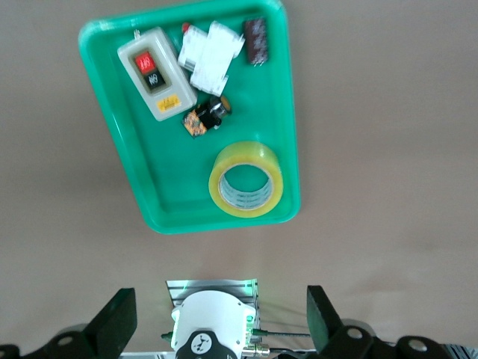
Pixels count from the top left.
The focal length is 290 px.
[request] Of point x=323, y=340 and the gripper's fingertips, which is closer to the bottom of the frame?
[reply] point x=323, y=340
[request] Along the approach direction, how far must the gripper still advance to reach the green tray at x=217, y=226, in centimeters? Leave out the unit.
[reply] 32.4
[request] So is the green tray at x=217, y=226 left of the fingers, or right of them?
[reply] left
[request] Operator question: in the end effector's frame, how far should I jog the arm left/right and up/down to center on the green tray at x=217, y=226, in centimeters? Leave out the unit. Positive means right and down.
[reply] [-3.0, 4.1]
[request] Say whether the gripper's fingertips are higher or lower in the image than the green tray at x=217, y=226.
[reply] lower
